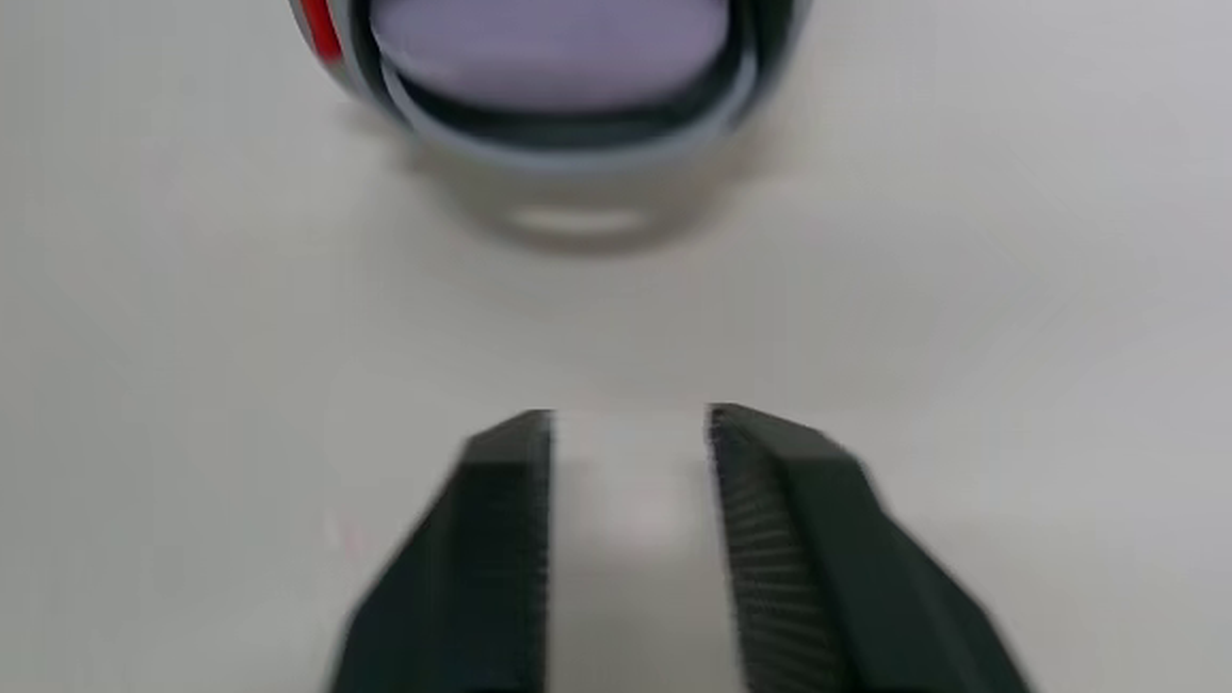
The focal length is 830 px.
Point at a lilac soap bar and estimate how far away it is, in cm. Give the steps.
Location: (600, 24)
Edges: (371, 29), (727, 25)
Apparent size = sqrt((727 - 371)**2 + (29 - 25)**2) = 356 px
Actual size ~ 4.5 cm
Distance from the camera = focal length * actual size / apparent size = 830 * 4.5 / 356 = 10.5 cm
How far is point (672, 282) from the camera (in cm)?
12.8
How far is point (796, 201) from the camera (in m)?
0.135
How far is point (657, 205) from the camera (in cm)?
13.6
